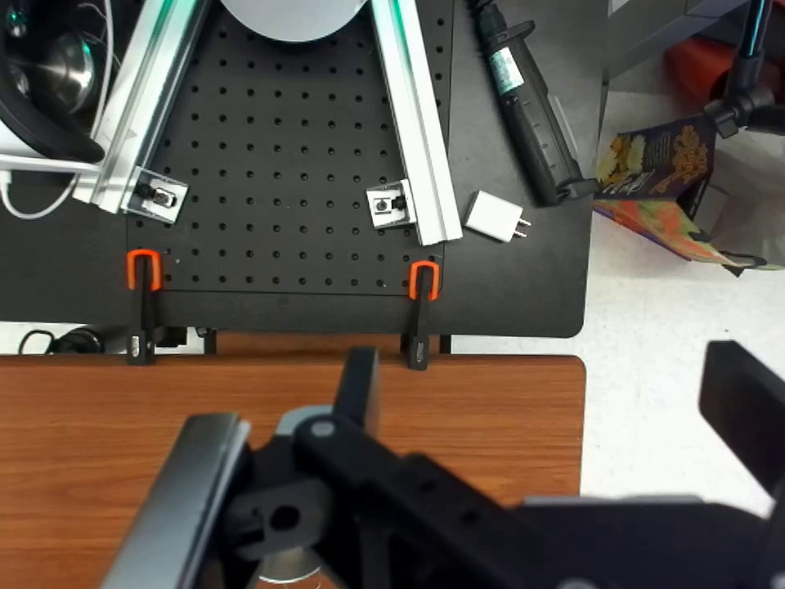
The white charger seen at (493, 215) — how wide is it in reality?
52 mm.
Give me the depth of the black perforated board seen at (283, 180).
579 mm.
